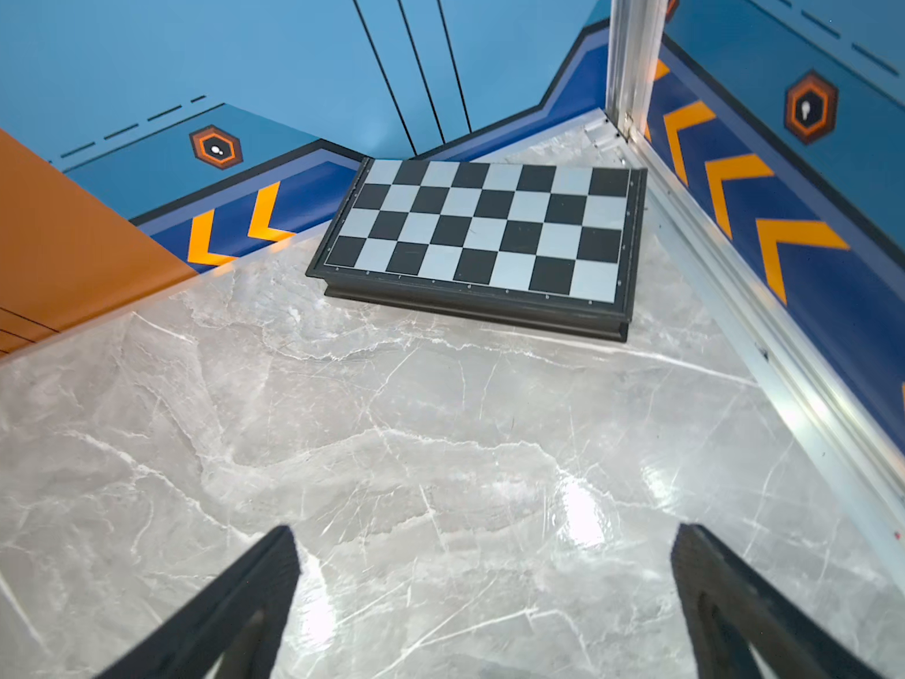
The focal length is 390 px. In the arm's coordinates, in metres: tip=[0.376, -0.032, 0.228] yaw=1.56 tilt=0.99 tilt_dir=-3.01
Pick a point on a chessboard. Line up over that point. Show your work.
Chessboard: at (474, 239)
Going straight down, the gripper lands at: (552, 553)
Gap right in the picture ≈ -0.055 m
Gap up in the picture ≈ 0.245 m
Picture right, in the arm's axes = (cos(yaw), sin(yaw)) = (cos(1.56), sin(1.56)) = (0.011, 1.000)
Picture up, in the arm's axes = (-sin(yaw), cos(yaw)) = (-1.000, 0.011)
Move = gap right × picture right + gap up × picture up = -0.055 × (0.011, 1.000) + 0.245 × (-1.000, 0.011) = (-0.246, -0.052) m
Goal = tip + move = (0.376, -0.032) + (-0.246, -0.052) = (0.130, -0.084) m
Distance to move = √((-0.246)² + (-0.052)²) = 0.251 m
Lined up before the move (within 0.02 m)? 0.251 ≥ 0.02, so no
